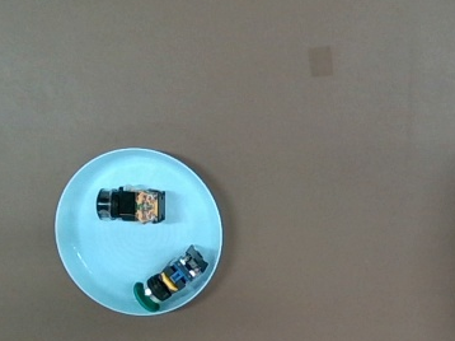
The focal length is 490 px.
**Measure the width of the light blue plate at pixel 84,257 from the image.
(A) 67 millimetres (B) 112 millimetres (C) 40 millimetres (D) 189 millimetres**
(D)

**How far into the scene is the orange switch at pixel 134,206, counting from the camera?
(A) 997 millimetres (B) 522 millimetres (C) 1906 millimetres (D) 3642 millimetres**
(B)

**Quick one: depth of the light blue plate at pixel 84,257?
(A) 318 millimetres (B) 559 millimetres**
(B)

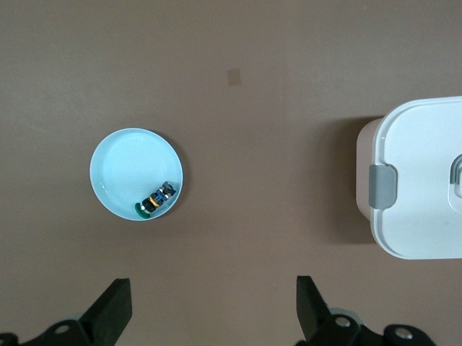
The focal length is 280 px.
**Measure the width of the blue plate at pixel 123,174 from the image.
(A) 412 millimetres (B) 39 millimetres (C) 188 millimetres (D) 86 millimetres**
(C)

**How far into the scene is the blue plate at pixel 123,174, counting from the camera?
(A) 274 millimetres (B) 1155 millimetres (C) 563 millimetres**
(C)

